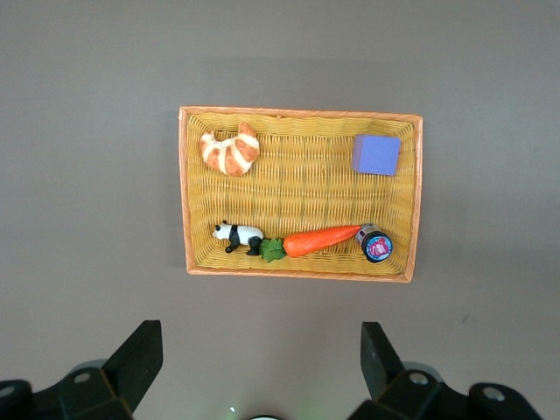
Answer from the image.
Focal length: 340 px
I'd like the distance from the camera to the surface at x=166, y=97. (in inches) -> Roughly 23.7 inches.
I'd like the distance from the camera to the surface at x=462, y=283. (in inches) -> Roughly 25.8 inches.
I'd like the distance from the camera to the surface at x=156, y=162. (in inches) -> Roughly 24.5 inches.
